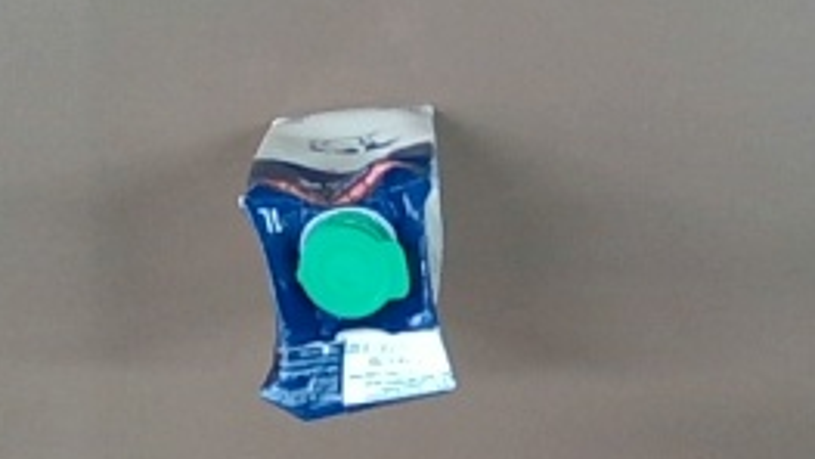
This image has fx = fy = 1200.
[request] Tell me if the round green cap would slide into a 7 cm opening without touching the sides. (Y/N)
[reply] Y
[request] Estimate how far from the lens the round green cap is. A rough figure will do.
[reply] 38 cm
